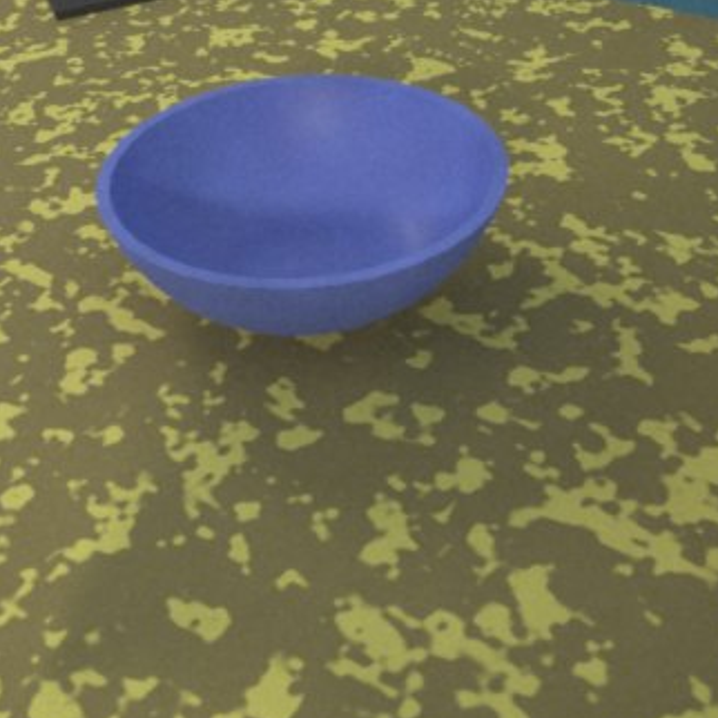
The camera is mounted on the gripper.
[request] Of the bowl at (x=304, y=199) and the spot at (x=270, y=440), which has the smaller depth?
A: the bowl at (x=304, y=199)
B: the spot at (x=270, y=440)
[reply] B
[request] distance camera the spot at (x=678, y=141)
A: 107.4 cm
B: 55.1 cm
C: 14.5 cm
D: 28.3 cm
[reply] D
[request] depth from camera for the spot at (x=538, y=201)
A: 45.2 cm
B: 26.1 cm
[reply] B
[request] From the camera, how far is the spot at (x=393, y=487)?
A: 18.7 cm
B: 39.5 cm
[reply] A
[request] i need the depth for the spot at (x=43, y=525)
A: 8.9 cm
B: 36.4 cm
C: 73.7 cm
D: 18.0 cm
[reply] D
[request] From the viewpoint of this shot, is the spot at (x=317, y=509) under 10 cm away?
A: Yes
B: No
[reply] B
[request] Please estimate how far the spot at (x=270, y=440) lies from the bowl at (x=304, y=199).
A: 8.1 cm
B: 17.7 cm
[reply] A
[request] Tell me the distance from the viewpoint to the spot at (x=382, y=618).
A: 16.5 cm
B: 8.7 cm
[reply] A
